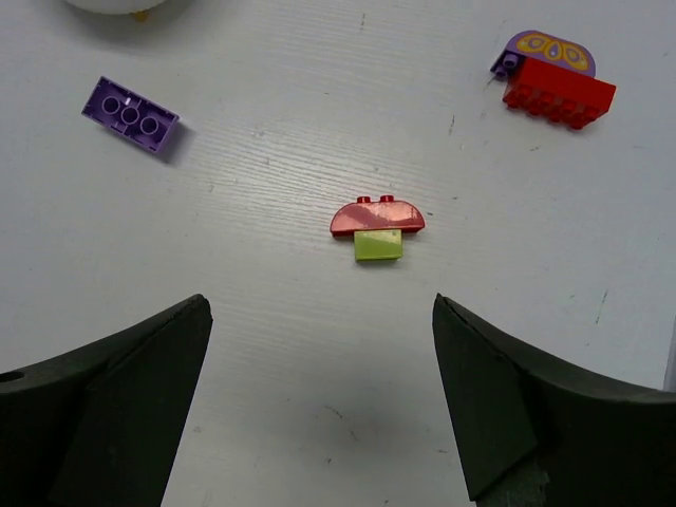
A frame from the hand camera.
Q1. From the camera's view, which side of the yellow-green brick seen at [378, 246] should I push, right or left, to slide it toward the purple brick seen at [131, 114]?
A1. Right.

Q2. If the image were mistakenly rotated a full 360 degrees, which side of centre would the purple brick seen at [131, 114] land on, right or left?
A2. Left.

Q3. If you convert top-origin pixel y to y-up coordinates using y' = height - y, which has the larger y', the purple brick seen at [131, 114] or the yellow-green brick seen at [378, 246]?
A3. The purple brick.

